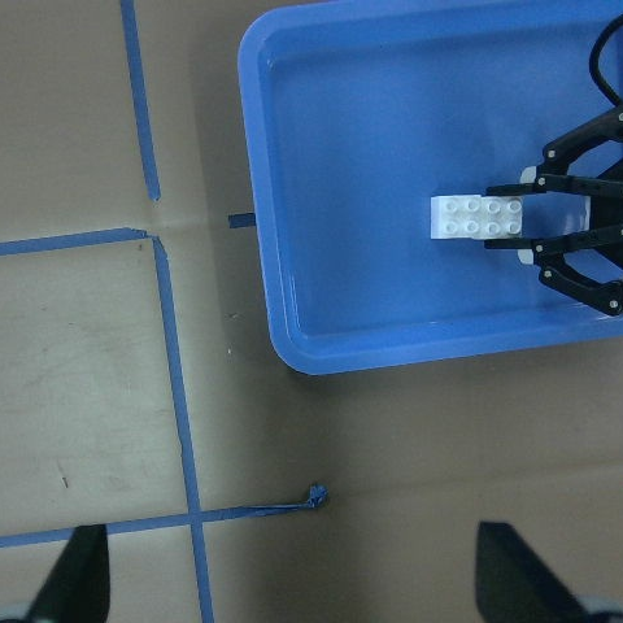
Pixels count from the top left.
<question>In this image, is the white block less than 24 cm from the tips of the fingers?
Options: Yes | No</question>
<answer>No</answer>
